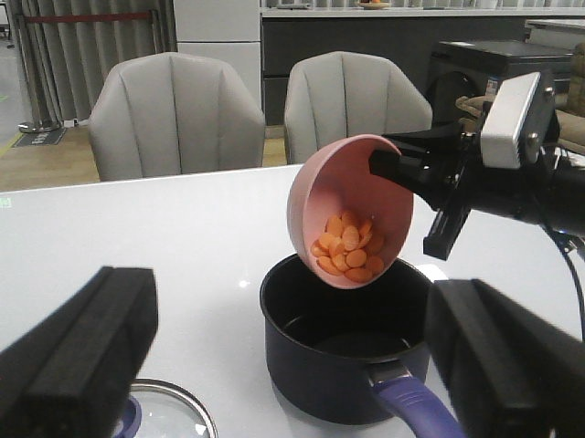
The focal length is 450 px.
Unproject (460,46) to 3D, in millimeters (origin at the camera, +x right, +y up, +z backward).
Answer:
(823, 749, -2226)

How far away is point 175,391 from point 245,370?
2.70 inches

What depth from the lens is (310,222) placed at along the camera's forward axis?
406 mm

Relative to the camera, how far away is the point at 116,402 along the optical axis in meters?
0.083

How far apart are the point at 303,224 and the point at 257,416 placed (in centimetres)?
19.1

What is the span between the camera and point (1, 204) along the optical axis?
0.773 metres

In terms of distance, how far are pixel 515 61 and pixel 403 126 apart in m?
0.879

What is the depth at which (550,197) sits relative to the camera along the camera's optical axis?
0.330 metres

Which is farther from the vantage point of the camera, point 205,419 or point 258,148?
point 258,148

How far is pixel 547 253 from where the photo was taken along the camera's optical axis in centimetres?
65.7

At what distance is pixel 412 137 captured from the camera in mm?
388

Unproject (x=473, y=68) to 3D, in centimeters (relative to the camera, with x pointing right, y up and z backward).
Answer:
(85.1, 61.2, -212.7)

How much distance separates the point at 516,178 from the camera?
1.079ft

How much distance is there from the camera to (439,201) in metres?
0.358

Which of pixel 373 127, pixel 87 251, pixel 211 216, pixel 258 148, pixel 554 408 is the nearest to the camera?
pixel 554 408

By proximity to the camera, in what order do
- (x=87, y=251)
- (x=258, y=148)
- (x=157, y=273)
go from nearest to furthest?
(x=157, y=273) < (x=87, y=251) < (x=258, y=148)

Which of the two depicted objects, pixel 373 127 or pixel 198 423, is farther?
pixel 373 127

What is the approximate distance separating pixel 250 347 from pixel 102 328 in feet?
1.371

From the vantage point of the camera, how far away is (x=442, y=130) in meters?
0.379

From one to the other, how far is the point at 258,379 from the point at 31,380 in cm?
39.9

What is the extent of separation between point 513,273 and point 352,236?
317mm

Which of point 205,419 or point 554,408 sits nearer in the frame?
point 554,408

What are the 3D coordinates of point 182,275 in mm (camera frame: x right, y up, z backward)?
(-148, -102, -598)
